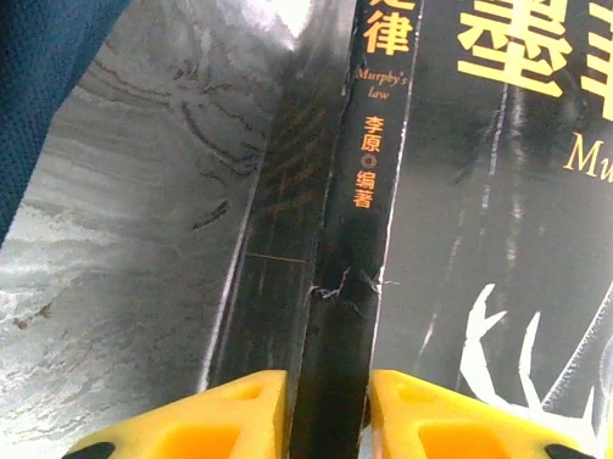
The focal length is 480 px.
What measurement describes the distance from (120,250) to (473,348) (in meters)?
0.122

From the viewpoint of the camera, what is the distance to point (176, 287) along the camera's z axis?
198mm

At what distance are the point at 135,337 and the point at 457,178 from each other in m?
0.137

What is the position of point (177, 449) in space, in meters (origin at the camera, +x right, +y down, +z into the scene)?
(-0.019, 0.032, 0.070)

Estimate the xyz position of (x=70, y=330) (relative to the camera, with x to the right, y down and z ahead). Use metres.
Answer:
(-0.078, 0.033, 0.158)

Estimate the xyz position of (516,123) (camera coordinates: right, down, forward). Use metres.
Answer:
(0.048, -0.024, 0.108)

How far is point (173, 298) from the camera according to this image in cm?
19.8

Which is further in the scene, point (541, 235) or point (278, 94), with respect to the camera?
point (278, 94)

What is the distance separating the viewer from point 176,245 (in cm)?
19.4

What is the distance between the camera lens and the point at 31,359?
148 millimetres

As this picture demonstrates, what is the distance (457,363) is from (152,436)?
0.067m

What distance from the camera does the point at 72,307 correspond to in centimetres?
15.7

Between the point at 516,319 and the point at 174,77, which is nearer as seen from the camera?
the point at 516,319

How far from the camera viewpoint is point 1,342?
0.455ft

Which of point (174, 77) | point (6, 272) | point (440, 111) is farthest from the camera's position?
point (174, 77)

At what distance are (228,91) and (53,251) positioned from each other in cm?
9.8

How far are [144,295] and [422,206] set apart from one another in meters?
0.123

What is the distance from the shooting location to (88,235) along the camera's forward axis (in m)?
0.157

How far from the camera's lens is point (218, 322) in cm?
22.8

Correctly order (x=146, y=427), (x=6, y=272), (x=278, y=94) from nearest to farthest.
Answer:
(x=146, y=427) → (x=6, y=272) → (x=278, y=94)

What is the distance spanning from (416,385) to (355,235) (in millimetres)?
28

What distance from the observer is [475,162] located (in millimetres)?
106

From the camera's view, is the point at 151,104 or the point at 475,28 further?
the point at 151,104
